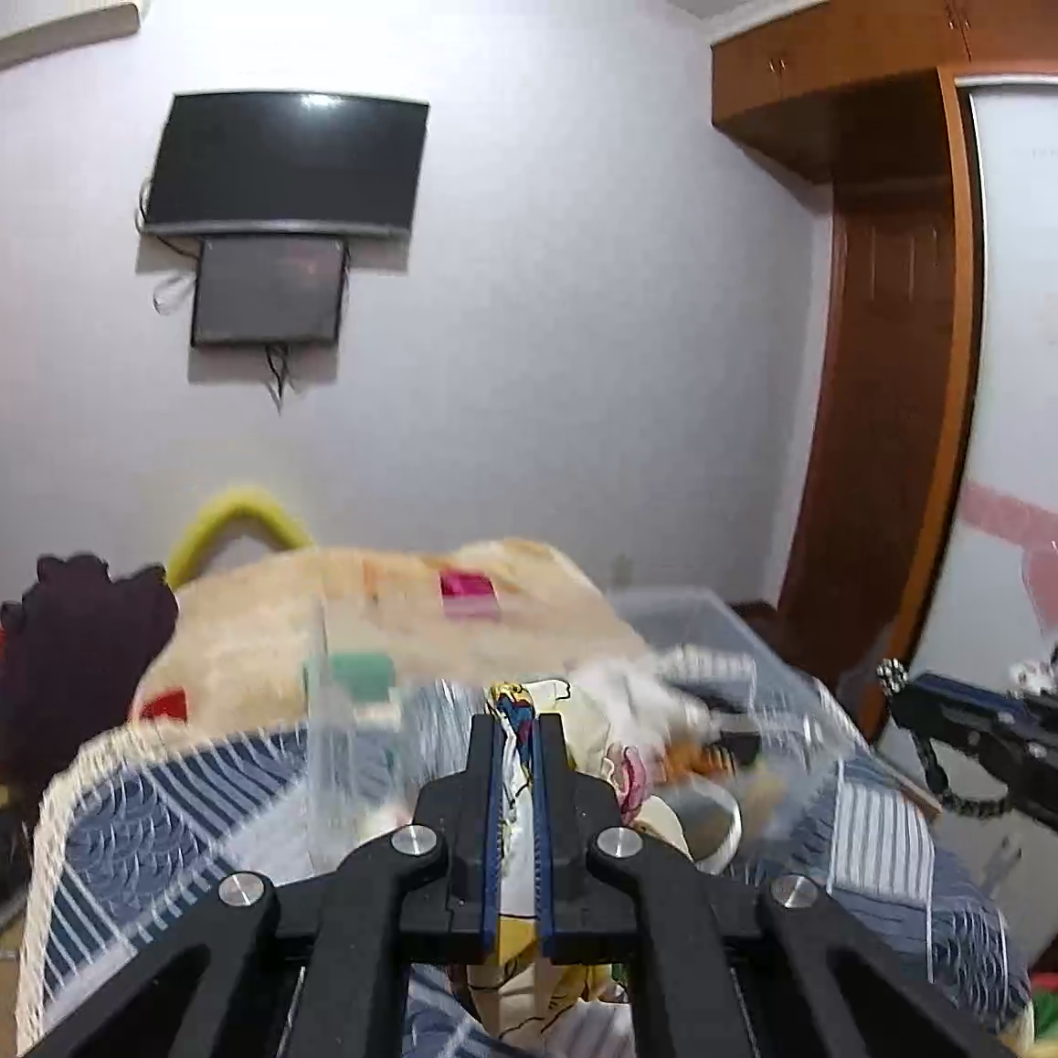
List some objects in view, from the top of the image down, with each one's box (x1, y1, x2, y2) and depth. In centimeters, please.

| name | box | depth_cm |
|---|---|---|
| black television | [144, 91, 428, 237] | 99.1 |
| yellow foam tube | [166, 485, 313, 589] | 139.9 |
| beige blanket | [132, 540, 645, 738] | 61.2 |

